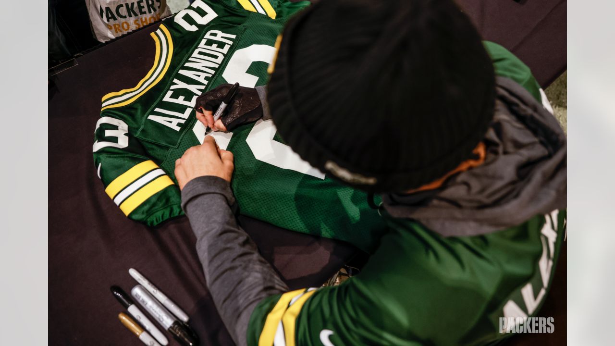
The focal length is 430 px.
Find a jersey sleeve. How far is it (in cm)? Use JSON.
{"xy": [133, 173], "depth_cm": 80.9}
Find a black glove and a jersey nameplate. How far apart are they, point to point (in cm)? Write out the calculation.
Black glove: at (237, 106), depth ≈ 85.1 cm
Jersey nameplate: at (188, 87), depth ≈ 90.4 cm
Gap in the image plane ≈ 12.2 cm
Depth gap = 90.4 - 85.1 = 5.3 cm
Distance = √(gap in the image plane² + depth gap²) = √(12.2² + 5.3²) = 13.3 cm
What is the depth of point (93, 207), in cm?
83.5
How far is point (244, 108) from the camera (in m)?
0.853
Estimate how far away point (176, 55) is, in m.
0.952
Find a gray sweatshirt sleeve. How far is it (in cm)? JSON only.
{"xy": [227, 255], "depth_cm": 68.7}
